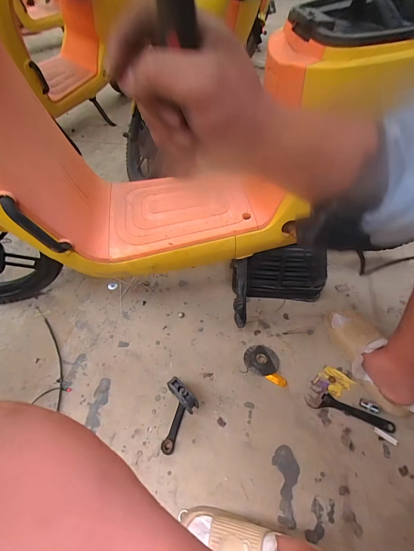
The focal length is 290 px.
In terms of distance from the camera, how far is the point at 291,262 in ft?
2.622

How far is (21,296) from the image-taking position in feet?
2.900

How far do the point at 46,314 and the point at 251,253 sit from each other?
628 mm

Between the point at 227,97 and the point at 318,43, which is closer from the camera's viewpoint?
the point at 227,97

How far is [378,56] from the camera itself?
1.407ft

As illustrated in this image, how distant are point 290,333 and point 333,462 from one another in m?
0.315

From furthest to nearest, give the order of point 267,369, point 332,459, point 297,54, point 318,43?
point 267,369 > point 332,459 > point 297,54 > point 318,43

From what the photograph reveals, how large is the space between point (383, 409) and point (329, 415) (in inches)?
5.06

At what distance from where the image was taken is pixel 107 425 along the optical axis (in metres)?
0.661

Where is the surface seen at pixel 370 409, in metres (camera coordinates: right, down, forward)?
(0.386, 0.316, 0.688)

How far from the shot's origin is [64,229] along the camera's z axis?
0.557 m

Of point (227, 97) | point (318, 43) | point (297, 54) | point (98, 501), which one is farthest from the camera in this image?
point (297, 54)

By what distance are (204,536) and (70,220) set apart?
0.619 m

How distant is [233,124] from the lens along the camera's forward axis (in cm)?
18.7

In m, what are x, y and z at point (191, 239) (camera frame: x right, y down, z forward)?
(-0.035, -0.080, 0.651)

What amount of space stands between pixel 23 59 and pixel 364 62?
49.30 inches

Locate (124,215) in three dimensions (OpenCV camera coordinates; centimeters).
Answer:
(-19.4, -14.2, 69.0)

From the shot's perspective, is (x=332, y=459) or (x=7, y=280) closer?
(x=332, y=459)

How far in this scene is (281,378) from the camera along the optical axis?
735 millimetres

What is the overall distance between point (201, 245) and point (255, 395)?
0.386m

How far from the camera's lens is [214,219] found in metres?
0.683

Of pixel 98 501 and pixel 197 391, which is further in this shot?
pixel 197 391

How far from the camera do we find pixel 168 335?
820mm
